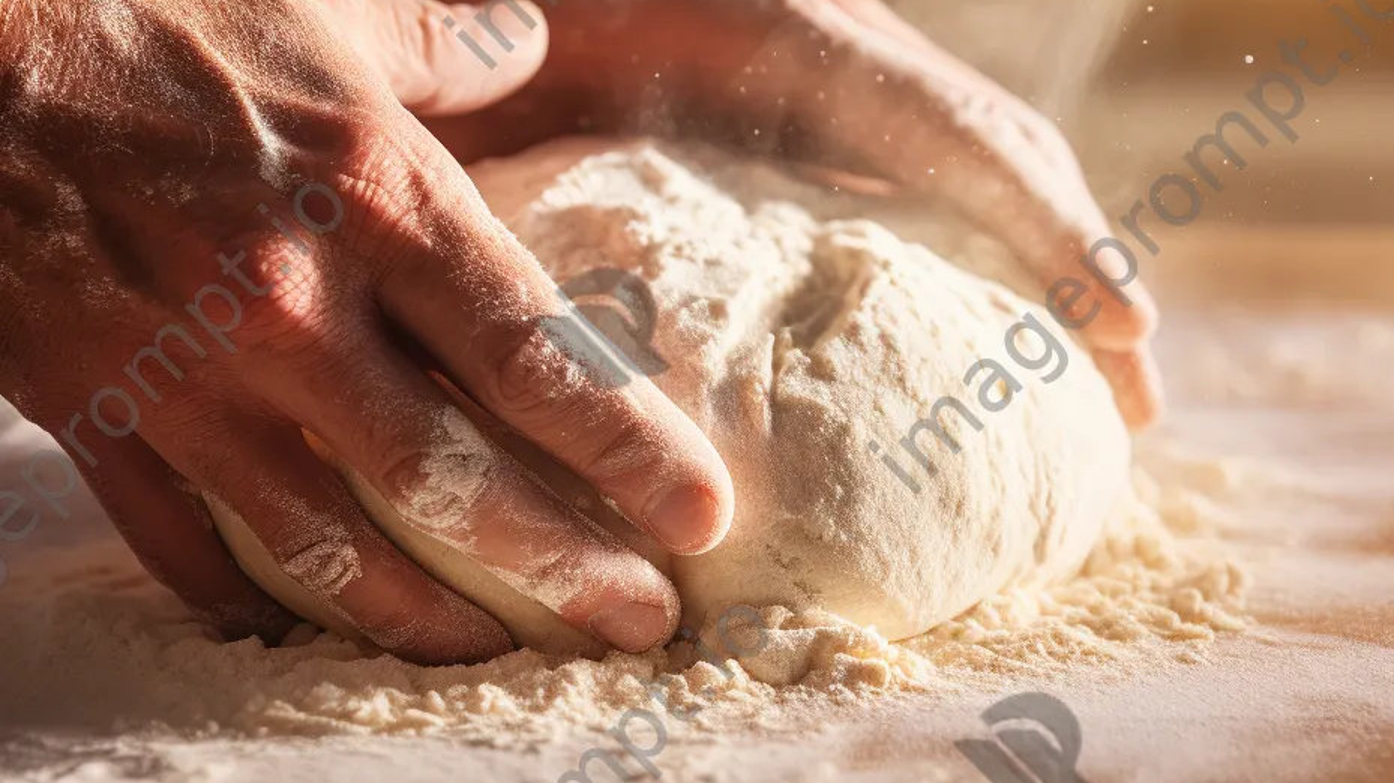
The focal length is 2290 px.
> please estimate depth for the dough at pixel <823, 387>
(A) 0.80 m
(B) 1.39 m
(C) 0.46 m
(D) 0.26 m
C
